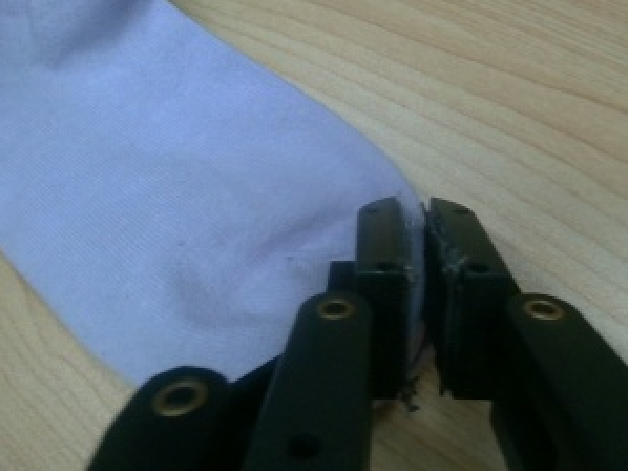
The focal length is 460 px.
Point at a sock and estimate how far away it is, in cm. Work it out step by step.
Position in the image: (164, 183)
Opposite edges: (17, 266), (238, 53)
Size in the image = √((238 − 17)² + (266 − 53)²) = 307 px
Physical size ≈ 7.8 cm
Depth = focal length × physical size / size in the image = 460 × 7.8 / 307 = 11.7 cm
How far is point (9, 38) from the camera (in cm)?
13.9
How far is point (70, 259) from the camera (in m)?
0.101
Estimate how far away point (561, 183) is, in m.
0.121
